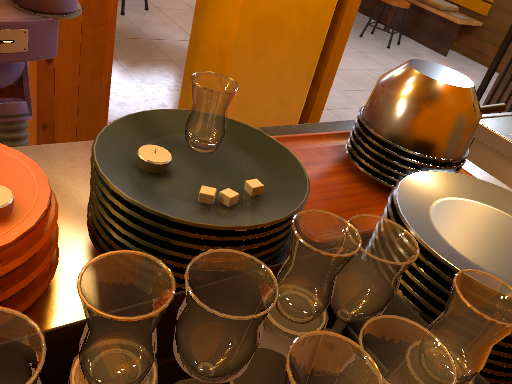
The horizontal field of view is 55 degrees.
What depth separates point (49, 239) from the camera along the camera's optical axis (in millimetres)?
503

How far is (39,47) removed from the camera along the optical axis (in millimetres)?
1118

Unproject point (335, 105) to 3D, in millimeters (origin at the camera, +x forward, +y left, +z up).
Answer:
(3556, -576, 627)

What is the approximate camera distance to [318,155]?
879mm

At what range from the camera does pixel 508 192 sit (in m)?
0.656

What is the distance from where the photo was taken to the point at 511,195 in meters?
0.653

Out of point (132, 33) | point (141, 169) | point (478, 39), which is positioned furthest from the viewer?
point (478, 39)

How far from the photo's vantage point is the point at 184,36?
13.158ft

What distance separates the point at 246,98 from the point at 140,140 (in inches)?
77.22

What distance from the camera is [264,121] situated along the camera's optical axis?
2.662 metres

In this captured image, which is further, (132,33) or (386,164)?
(132,33)

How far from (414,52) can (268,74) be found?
360.8 centimetres

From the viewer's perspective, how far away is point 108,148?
1.762 feet

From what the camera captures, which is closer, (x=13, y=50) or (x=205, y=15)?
(x=13, y=50)

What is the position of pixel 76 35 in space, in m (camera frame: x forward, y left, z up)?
(1.928, 0.705, 0.615)

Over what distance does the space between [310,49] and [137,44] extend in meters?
1.602

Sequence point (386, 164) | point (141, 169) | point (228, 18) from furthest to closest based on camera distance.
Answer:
point (228, 18)
point (386, 164)
point (141, 169)

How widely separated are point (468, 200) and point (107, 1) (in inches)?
67.65

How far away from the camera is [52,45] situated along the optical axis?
1142 mm

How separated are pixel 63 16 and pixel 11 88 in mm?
941

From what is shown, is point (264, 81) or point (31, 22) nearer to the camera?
point (31, 22)

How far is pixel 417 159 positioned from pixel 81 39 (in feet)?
5.228

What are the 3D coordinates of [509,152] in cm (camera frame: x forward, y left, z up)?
(124.8, -64.5, 10.0)
